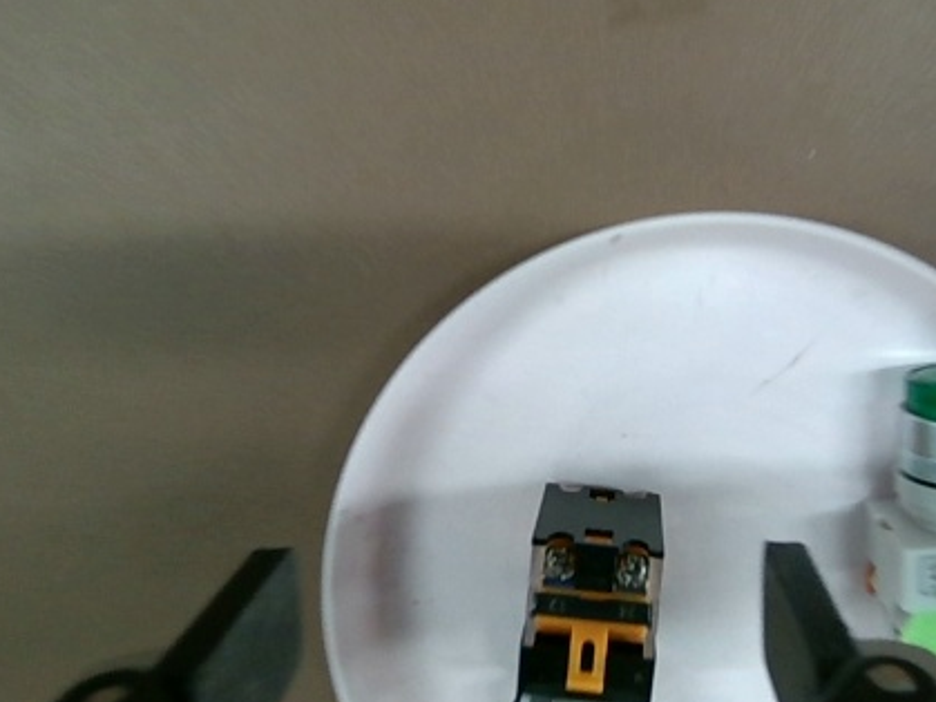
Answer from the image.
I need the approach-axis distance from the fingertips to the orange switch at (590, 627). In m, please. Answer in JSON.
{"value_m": 0.015}
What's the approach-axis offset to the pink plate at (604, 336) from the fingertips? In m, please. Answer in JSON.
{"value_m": 0.049}
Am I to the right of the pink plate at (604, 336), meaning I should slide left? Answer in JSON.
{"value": false}
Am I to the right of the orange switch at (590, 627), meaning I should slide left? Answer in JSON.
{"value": false}
